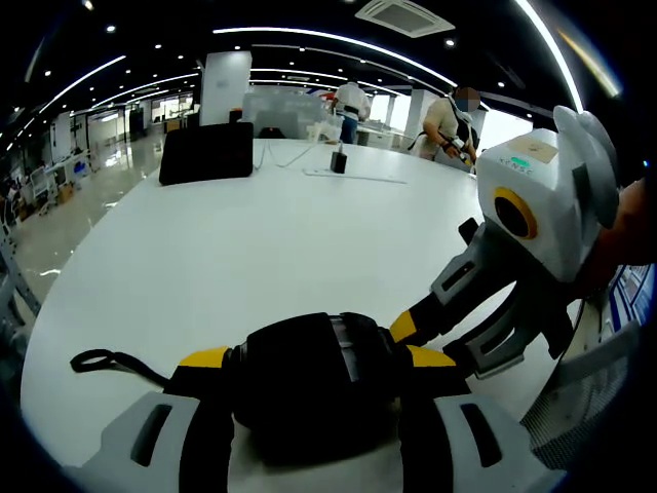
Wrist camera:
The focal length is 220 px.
- In three-dimensional space, how far apart are the surface at 362,165 and the surface at 349,298?
(A) 0.17 meters (B) 1.12 meters (C) 0.31 meters (D) 0.59 meters
- D
- For this image, determine the depth of the surface at 349,298.
(A) 0.45 meters (B) 0.22 meters
- B
- which is nearer, the surface at 362,165 or the surface at 160,236
(A) the surface at 362,165 (B) the surface at 160,236
- B
